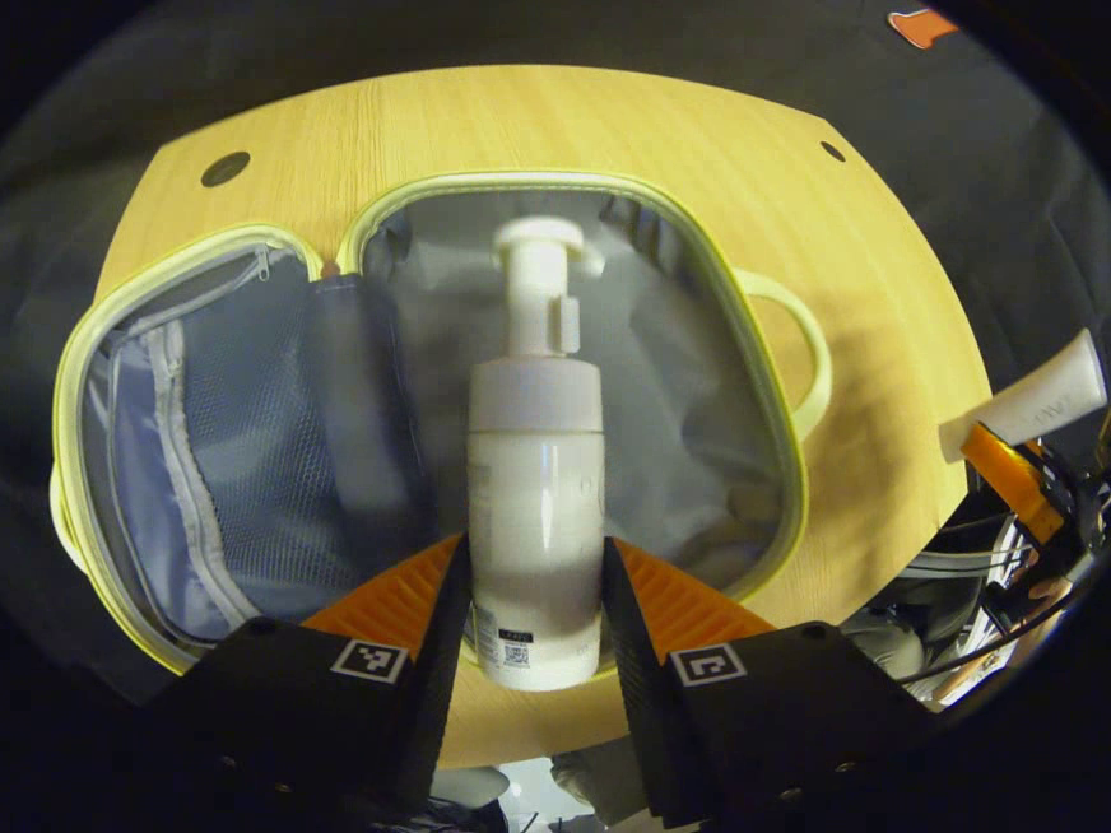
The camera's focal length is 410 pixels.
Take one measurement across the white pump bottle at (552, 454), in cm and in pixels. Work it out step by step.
True span ≈ 4.3 cm
Edge pixels: (468, 454), (604, 454)
Span in the image = 604 - 468 = 136 px
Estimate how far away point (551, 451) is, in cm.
11.9
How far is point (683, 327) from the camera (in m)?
0.266
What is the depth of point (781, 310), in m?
0.321
